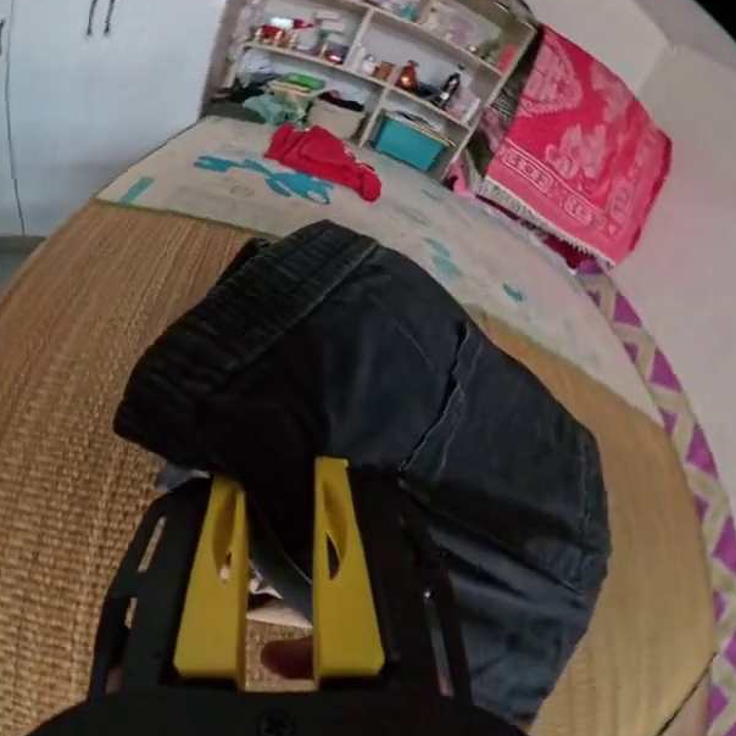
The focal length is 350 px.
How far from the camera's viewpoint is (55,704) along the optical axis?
87 mm

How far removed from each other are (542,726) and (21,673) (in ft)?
2.203

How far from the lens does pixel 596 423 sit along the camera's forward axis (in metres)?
0.931

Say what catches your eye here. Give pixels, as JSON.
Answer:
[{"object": "pink cloth", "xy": [576, 149]}, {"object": "black jeans", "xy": [430, 405]}, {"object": "red garment", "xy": [327, 152]}, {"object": "straw mat", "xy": [15, 478]}, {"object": "white wardrobe", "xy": [63, 49]}]

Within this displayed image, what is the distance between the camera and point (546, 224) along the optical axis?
1.797 metres

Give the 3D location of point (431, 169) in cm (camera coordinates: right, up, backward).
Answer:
(41.0, 116.7, -195.7)

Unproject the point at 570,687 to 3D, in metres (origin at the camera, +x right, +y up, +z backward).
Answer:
(0.393, -0.489, -0.380)

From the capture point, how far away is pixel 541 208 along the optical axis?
174.2 cm

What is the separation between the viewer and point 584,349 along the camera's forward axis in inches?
49.83

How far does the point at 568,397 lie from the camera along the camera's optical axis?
0.917 m

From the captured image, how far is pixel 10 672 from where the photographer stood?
0.273 ft

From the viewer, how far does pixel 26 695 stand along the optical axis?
0.079 metres
